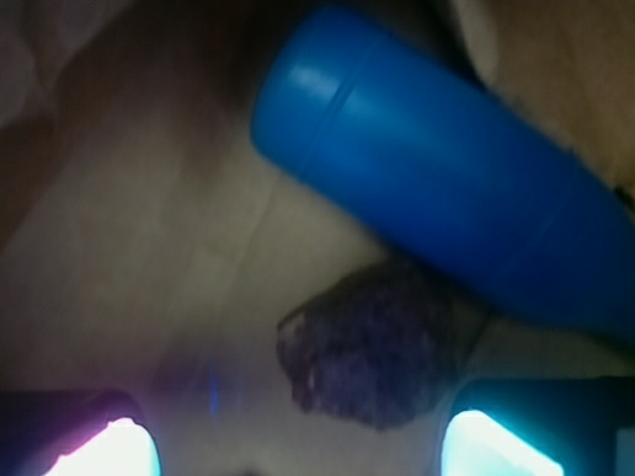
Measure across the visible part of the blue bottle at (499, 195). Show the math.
Actual size ≈ 3.3 cm
Opposite edges: (449, 273), (540, 134)
Size in pixels = √((540 - 449)² + (273 - 134)²) = 166 px
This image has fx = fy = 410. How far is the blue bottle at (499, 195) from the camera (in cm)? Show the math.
Depth = focal length · actual size / size in pixels = 410 · 3.3 / 166 = 8.2 cm
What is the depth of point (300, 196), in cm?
10.0
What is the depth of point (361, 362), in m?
0.082
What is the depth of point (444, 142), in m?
0.075
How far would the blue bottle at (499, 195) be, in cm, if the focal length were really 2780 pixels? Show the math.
Depth = focal length · actual size / size in pixels = 2780 · 3.3 / 166 = 55.3 cm
